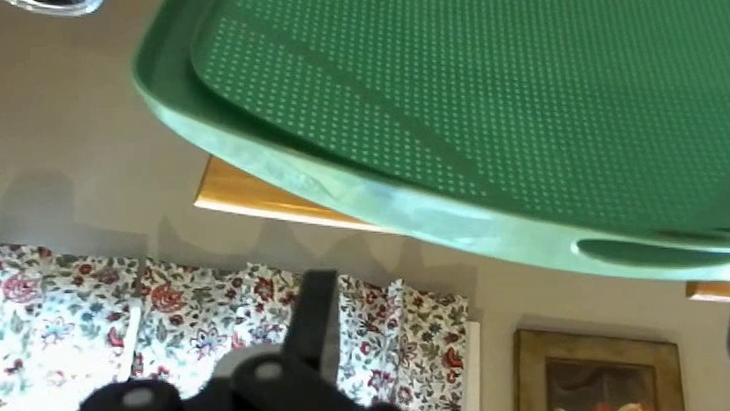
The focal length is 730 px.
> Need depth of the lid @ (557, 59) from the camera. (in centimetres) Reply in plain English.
The distance between the lens and the lid @ (557, 59) is 24.3 centimetres.
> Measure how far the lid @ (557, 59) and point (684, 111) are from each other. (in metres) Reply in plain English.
The estimated distance from point (684, 111) to the lid @ (557, 59) is 0.044 metres.
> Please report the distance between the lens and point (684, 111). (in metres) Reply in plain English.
The distance from the camera to point (684, 111) is 0.234 metres.
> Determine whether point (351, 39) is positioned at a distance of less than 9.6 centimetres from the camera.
No.
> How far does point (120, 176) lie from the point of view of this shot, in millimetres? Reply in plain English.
In this image, the depth of point (120, 176) is roughly 1379 millimetres.
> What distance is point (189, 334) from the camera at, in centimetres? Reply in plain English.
The z-distance from the camera to point (189, 334) is 124.6 centimetres.
